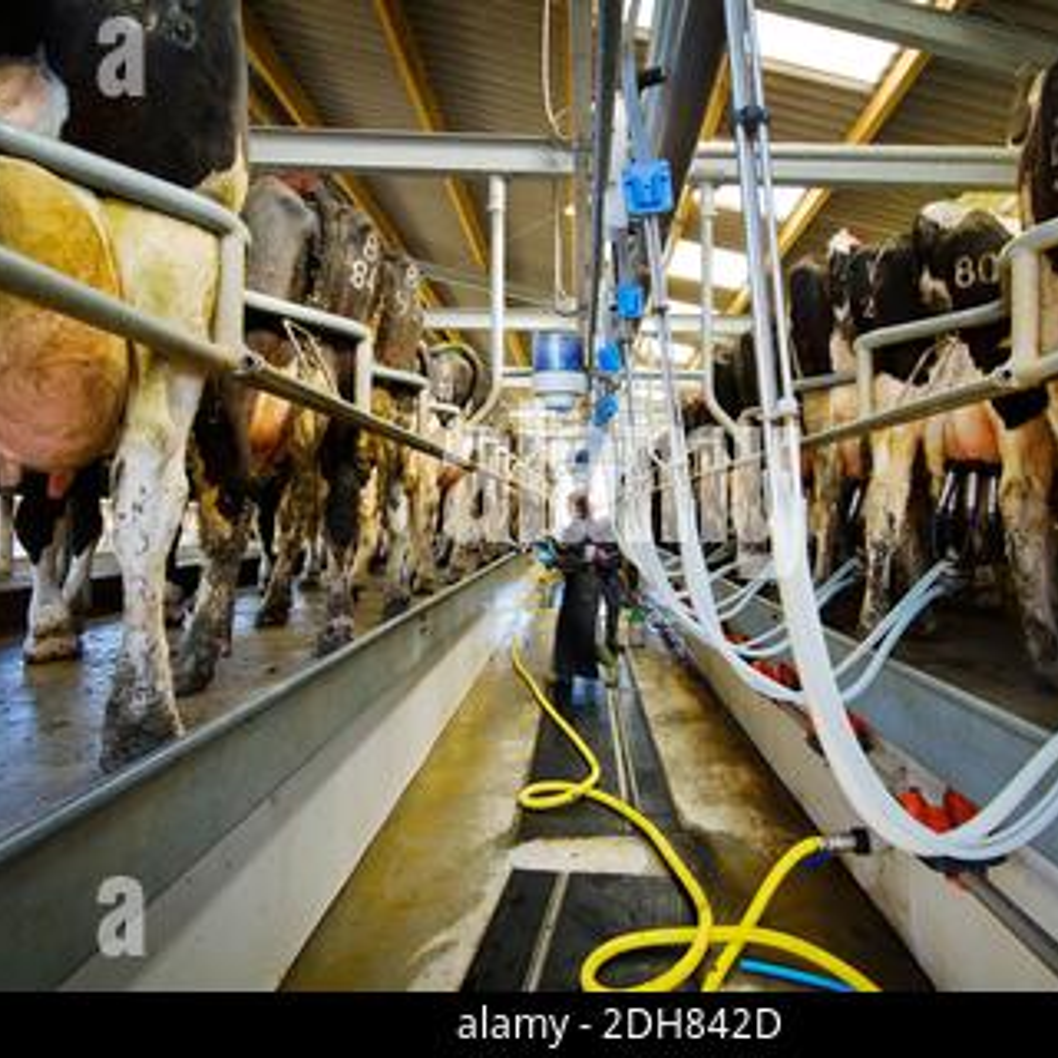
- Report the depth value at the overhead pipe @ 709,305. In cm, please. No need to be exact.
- roughly 466 cm
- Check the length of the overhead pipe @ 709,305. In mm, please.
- roughly 1491 mm
